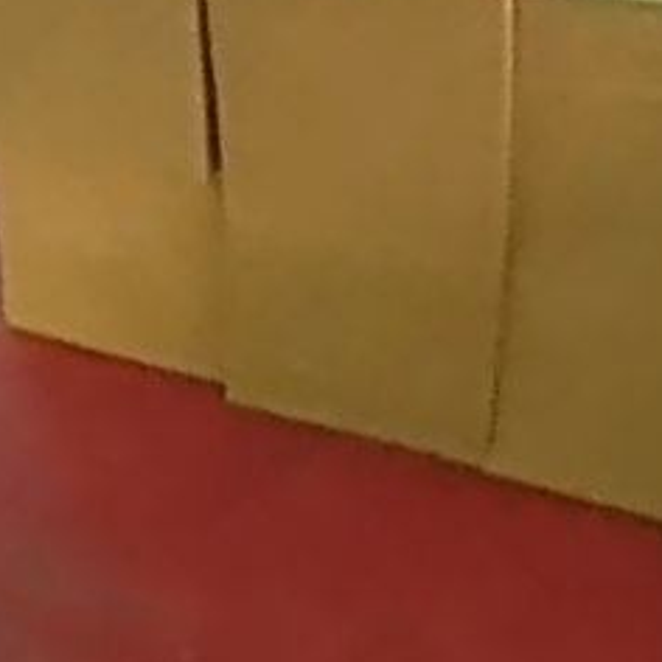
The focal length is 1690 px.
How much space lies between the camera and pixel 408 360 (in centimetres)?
69.8

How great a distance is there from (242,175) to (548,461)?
16.9 centimetres

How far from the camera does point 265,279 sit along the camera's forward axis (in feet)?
2.343

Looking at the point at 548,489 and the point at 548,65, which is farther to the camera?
the point at 548,489

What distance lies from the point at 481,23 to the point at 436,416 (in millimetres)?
171

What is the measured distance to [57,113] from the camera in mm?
700

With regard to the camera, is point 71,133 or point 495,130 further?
point 71,133

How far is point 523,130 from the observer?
2.075 feet

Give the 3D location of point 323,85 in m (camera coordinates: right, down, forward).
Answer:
(-0.003, -0.094, 0.654)

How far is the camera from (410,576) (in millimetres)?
684

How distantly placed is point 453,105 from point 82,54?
0.154m

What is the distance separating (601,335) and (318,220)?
0.121 metres

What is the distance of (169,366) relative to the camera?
2.456ft

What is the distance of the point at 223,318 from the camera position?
73.1cm

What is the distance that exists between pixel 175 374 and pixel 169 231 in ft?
0.223

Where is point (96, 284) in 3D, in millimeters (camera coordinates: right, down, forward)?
(-103, -21, 742)

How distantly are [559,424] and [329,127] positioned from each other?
14.8 cm

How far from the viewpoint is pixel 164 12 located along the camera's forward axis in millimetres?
657

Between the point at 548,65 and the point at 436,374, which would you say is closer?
the point at 548,65

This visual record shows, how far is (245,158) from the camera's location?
27.11 inches

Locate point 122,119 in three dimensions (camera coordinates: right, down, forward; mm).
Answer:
(-86, -87, 695)
